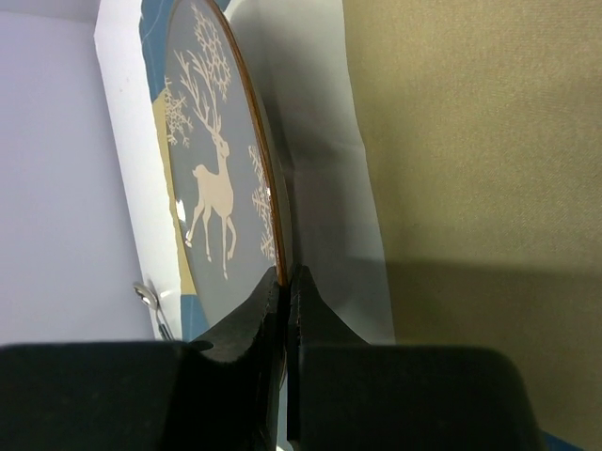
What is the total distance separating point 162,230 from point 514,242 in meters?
0.444

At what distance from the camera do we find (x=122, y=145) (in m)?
0.596

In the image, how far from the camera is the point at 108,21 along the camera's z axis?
51.9 cm

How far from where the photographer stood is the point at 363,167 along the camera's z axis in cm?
14.3

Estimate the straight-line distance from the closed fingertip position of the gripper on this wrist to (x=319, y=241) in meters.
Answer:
0.033

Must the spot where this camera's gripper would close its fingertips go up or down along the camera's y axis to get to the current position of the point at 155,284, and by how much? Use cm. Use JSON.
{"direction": "down", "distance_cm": 6.9}

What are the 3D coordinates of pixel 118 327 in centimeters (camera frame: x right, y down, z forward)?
(-32.8, 17.6, 65.5)

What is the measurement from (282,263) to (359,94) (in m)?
0.068

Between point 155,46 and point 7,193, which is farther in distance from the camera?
point 7,193

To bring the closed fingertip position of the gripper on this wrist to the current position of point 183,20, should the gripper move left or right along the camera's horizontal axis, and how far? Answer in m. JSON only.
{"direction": "left", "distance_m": 0.054}

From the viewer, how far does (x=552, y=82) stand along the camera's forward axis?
0.277 feet

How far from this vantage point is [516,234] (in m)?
0.098

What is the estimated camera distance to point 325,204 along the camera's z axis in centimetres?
16.7

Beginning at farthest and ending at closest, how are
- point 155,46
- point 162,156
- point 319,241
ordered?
1. point 162,156
2. point 155,46
3. point 319,241

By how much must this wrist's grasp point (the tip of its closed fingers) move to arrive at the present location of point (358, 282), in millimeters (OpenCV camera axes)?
(29, 4, 8)

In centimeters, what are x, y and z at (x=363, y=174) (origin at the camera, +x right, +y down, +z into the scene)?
(2.3, -2.1, 14.3)

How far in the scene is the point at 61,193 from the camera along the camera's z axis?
60.8 centimetres

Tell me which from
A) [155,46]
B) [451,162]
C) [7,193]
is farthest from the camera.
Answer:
[7,193]

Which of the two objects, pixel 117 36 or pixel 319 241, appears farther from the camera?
pixel 117 36

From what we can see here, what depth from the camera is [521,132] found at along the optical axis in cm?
9.2

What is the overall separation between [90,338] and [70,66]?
1.510ft

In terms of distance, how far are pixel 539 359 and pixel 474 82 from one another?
3.02 inches

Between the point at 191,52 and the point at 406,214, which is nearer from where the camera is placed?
the point at 406,214

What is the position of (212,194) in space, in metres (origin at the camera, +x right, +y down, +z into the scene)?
(-0.054, -0.020, 0.220)

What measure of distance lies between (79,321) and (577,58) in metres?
0.725

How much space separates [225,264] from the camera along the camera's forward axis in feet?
0.726

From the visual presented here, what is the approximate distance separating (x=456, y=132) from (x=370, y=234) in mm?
53
